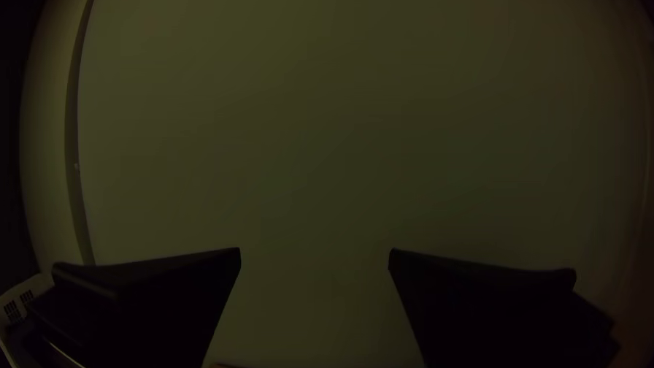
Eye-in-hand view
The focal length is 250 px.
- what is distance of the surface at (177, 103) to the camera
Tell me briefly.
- 22 cm from the camera.
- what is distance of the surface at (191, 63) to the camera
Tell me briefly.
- 21 cm from the camera.
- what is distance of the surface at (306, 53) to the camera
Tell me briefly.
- 20 cm from the camera.
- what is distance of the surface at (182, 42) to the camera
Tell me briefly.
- 21 cm from the camera.
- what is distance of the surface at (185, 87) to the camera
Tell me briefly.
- 21 cm from the camera.
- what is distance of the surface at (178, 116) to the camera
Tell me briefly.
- 22 cm from the camera.
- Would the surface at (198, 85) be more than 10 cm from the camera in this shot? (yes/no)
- yes
